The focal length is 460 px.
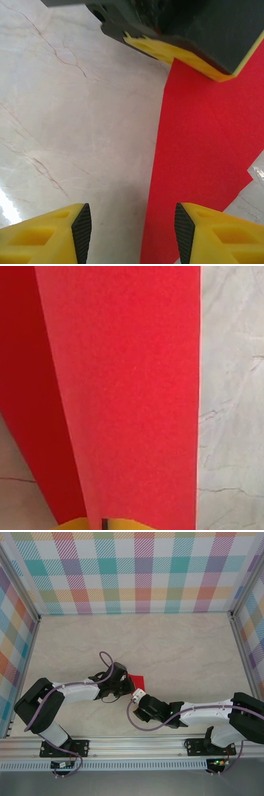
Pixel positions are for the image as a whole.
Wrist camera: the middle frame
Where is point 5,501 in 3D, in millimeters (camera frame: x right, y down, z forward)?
(-32, 26, 114)

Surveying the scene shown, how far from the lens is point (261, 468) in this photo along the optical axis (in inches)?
7.30

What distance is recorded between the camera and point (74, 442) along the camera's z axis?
11.7 cm

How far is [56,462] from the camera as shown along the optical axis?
0.118m

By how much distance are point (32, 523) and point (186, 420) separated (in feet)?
0.191

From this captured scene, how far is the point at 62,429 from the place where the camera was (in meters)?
0.115

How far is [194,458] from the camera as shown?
157 millimetres

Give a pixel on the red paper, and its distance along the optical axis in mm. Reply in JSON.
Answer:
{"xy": [119, 359], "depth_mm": 122}

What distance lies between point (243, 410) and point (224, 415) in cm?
1.1

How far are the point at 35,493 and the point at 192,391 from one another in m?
0.060

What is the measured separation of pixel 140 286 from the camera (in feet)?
0.404

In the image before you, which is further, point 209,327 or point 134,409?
point 209,327

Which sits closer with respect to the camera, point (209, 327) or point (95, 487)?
point (95, 487)

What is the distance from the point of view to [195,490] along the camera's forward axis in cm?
16.1

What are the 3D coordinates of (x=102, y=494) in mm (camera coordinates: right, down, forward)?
(-8, 26, 126)

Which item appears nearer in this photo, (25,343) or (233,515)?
(25,343)

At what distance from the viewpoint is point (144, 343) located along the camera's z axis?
128 mm

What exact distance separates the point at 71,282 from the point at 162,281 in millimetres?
33
